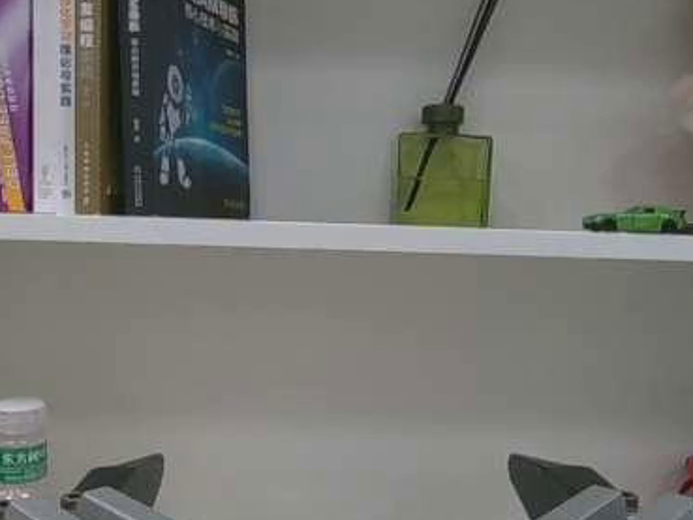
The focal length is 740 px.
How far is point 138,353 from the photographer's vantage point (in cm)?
73.7

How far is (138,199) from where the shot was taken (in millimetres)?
540

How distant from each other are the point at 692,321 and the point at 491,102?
1.024ft

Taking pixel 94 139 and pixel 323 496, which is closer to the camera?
pixel 94 139

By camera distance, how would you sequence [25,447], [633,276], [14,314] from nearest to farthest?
[25,447] < [14,314] < [633,276]

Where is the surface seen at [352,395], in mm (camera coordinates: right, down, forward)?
(5, 140, 760)

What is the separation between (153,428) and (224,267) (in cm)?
18.3

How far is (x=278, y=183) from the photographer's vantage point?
2.423ft

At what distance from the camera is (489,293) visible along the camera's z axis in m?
0.768

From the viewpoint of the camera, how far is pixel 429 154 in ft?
2.352

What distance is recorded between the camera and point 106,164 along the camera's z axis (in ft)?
1.775

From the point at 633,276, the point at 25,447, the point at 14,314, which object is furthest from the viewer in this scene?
the point at 633,276

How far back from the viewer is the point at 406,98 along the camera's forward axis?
74.9cm

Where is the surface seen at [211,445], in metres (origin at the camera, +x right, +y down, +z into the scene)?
(-0.140, 0.193, 0.748)

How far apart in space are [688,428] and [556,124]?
35.2 centimetres

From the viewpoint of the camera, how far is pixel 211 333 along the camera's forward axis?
29.24 inches

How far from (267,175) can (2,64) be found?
269mm

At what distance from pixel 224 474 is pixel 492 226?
1.237 ft

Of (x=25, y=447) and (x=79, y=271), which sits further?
(x=79, y=271)

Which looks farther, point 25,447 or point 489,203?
point 489,203

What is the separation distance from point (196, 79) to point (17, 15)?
0.481 feet

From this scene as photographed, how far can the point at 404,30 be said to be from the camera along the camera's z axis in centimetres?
74.5

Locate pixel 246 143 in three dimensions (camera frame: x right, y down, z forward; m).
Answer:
(-0.097, -0.112, 0.716)
